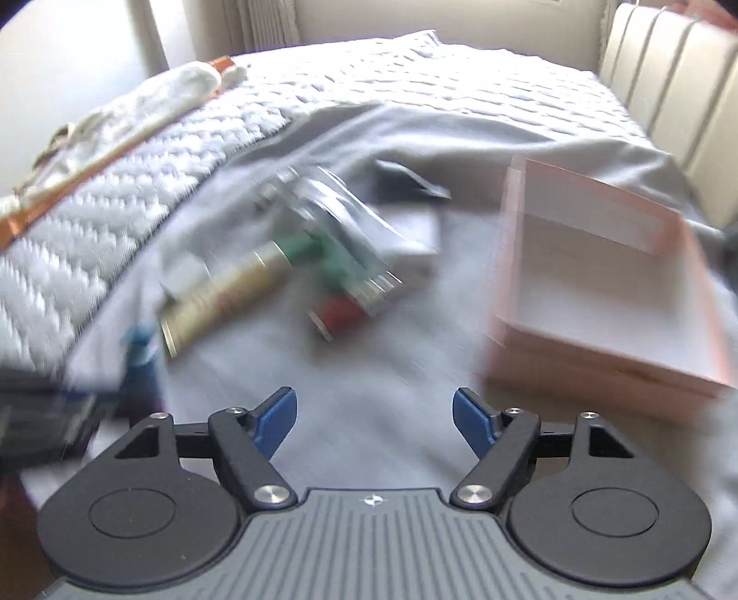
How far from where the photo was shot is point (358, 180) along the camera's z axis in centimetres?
34.3

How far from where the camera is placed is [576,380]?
18.9cm

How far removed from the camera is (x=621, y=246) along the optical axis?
0.291 m

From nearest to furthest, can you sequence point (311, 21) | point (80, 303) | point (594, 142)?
point (80, 303) < point (594, 142) < point (311, 21)

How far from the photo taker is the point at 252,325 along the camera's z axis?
0.270 meters

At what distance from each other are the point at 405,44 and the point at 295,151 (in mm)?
728

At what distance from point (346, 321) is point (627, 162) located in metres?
0.456

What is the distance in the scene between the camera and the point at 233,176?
1.365ft

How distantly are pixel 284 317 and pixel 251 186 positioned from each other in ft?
0.616

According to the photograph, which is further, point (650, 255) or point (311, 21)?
point (311, 21)

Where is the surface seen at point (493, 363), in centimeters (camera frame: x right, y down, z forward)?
(7.6, 3.3, 20.9)

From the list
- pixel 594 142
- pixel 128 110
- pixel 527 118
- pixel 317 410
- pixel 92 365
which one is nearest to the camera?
pixel 317 410

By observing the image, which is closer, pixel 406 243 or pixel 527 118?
pixel 406 243

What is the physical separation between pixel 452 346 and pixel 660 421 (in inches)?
7.38

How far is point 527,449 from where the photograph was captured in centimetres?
7.0

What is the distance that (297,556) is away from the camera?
4.1cm

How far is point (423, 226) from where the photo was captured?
28.8cm

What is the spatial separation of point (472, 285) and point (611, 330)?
131 mm

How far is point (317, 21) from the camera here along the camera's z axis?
1.570 meters

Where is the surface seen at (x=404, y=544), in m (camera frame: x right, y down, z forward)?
(0.005, 0.036, 0.044)

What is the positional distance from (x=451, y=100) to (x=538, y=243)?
0.406m

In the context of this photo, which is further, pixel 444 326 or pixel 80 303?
pixel 80 303

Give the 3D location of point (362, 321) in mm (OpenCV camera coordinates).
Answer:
(-9, 7, 267)
